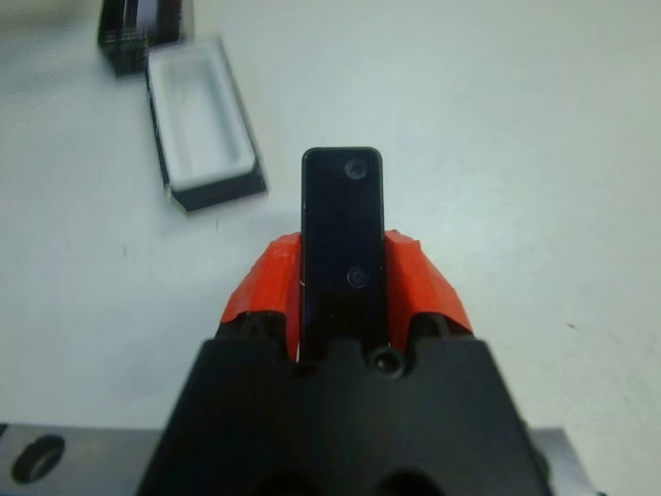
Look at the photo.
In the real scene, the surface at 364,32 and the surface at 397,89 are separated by 7 cm, point to point.
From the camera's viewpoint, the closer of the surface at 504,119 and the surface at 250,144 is the surface at 250,144.
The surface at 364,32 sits 24 cm from the camera.
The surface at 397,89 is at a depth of 22 cm.
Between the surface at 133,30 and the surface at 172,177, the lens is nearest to the surface at 172,177.
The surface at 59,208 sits 17 cm from the camera.
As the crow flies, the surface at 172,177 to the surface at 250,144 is 4 cm.
